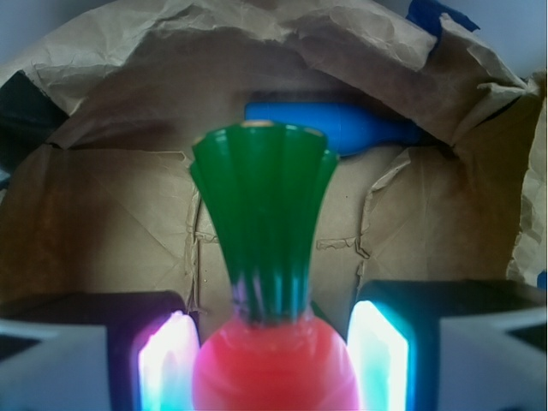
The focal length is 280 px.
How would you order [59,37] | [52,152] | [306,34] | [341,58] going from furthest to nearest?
[52,152] > [341,58] > [306,34] > [59,37]

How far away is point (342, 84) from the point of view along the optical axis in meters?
0.17

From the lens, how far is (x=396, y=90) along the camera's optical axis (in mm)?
131

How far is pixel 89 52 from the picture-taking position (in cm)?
9.0

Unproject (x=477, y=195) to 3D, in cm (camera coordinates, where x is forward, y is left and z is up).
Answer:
(15.4, -12.4, 0.8)

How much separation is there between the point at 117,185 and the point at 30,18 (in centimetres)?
14.4

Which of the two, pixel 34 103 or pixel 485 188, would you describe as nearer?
pixel 34 103

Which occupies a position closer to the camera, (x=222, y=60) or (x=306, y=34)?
(x=306, y=34)

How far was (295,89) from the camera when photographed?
0.17m

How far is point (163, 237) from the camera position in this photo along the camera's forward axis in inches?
7.06

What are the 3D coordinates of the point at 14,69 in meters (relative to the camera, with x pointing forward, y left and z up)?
(0.083, 0.081, 0.046)

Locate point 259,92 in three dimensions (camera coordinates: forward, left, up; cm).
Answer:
(17.2, 0.1, 7.2)

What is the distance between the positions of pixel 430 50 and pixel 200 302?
17.2cm

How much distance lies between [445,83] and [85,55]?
127 millimetres

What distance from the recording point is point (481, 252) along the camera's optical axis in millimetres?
163

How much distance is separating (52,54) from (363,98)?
153 mm

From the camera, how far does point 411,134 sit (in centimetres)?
17.2

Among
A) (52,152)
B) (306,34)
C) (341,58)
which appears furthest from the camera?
(52,152)

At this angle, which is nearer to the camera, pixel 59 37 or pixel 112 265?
pixel 59 37

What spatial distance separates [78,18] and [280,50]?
0.10m

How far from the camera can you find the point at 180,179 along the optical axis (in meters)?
0.18

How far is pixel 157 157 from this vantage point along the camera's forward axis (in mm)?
179

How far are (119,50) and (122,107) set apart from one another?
3.19 inches
